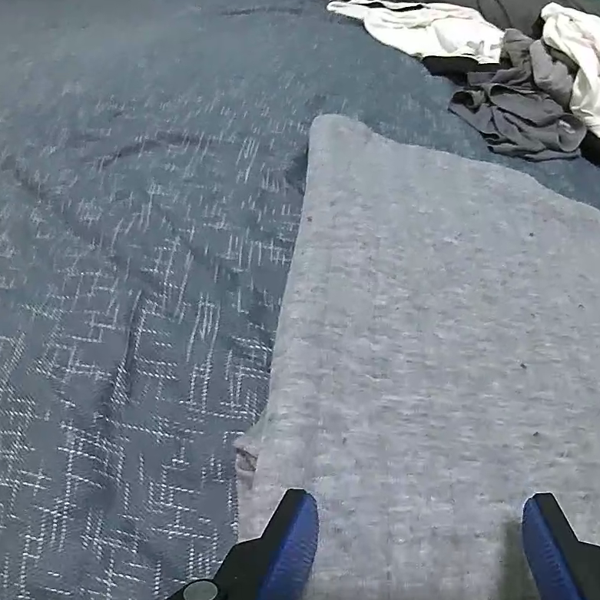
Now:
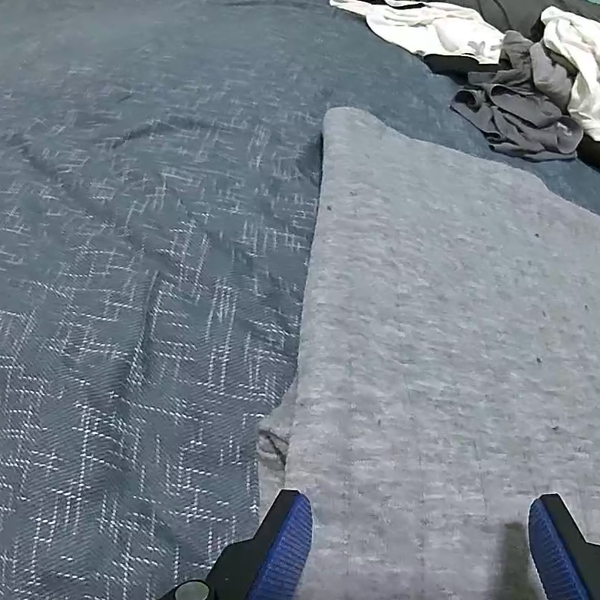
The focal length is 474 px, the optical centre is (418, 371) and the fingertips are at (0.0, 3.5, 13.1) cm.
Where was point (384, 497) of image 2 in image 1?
[348, 512]
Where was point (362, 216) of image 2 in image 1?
[341, 226]
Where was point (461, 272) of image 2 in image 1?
[445, 277]
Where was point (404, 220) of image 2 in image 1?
[386, 227]
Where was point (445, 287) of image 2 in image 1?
[426, 296]
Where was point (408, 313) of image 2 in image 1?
[384, 324]
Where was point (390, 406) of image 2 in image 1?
[357, 424]
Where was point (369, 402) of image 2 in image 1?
[335, 419]
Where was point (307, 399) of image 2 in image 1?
[275, 414]
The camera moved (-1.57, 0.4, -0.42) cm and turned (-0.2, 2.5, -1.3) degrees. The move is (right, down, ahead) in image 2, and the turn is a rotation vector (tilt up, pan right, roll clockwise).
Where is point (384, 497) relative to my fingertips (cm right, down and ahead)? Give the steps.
Same point in image 1: (348, 512)
Lens distortion: small
Corrected for the turn = (348, 512) rotated by (0.2, -2.5, 1.3) degrees = (324, 509)
Shift in x = 324 - 384 = -60 px
Pixels from centre = 324 - 418 = -94 px
Depth = (focal length * move right - pixels from centre * move ahead) / shift = (474 * (-1.57) - (-94) * (-0.42)) / (-60) = (-744.18 - 39.48) / (-60) = -783.66 / (-60) = 13.1 cm
Right of the camera = (x - centre x) * depth / focal length = (384 - 418) * 13.1 / 474 = -0.9 cm
Down from the camera = (y - centre y) * depth / focal length = (497 - 371) * 13.1 / 474 = 3.5 cm
Offset = (right, down, depth) - fingertips = (-0.9, 3.5, 13.1) - (0.0, 3.5, 13.1) = (-0.9, 0.0, 0.0) cm
Between the fingers? yes
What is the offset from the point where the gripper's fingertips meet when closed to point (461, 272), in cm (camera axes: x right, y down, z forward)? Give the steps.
Same point in image 1: (445, 277)
Lens distortion: small
Corrected for the turn = (445, 277) rotated by (0.2, -2.5, 1.3) degrees = (426, 276)
Shift in x = 426 - 461 = -35 px
Pixels from centre = 426 - 418 = 8 px
Depth = (focal length * move right - pixels from centre * move ahead) / shift = (474 * (-1.57) - 8 * (-0.42)) / (-35) = (-744.18 - (-3.36)) / (-35) = -740.82 / (-35) = 21.2 cm
Right of the camera = (x - centre x) * depth / focal length = (461 - 418) * 21.2 / 474 = 1.9 cm
Down from the camera = (y - centre y) * depth / focal length = (272 - 371) * 21.2 / 474 = -4.4 cm
Offset = (right, down, depth) - fingertips = (1.9, -4.4, 21.2) - (0.0, 3.5, 13.1) = (1.9, -7.9, 8.1) cm
Between the fingers? no
